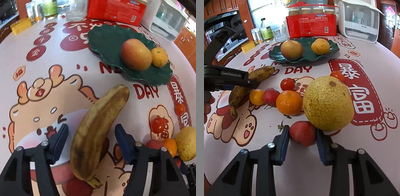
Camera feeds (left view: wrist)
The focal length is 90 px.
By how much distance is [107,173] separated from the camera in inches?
3.93

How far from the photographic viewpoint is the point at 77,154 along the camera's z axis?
0.264ft

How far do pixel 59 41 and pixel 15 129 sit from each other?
226mm

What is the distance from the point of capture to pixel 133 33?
0.790 feet

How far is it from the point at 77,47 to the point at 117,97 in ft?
0.51

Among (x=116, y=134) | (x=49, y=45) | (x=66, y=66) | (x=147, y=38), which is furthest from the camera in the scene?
(x=147, y=38)

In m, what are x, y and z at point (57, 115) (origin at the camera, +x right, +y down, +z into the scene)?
(-0.059, 0.026, 0.124)

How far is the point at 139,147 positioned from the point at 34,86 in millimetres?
177

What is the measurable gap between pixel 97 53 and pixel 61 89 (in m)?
0.11

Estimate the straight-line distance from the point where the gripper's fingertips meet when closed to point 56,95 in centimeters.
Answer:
7.1

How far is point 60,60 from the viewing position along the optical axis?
0.17m

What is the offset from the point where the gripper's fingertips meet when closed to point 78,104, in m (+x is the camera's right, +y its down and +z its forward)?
(-0.018, -0.032, 0.008)

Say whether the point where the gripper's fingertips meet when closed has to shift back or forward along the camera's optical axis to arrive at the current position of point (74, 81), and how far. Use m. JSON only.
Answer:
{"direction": "forward", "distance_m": 0.023}

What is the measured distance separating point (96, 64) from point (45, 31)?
245 millimetres

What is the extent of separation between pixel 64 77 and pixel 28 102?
3.04 inches

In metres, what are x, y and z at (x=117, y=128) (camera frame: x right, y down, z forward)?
(0.023, 0.036, 0.105)

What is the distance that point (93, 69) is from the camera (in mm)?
168

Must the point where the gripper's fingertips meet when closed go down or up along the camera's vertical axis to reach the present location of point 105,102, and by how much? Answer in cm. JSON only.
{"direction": "up", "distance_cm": 3.5}

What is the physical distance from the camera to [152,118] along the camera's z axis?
0.15m

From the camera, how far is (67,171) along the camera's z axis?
0.305ft

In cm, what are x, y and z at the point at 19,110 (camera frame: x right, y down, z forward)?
(-13.4, 1.9, 11.4)

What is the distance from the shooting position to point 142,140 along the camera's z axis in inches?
5.01

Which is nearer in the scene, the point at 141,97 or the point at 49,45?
the point at 141,97

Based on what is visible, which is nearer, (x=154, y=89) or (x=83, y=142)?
(x=83, y=142)

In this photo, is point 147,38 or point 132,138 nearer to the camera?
point 132,138

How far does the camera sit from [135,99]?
15.6 cm

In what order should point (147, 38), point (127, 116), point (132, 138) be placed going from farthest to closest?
point (147, 38) → point (127, 116) → point (132, 138)
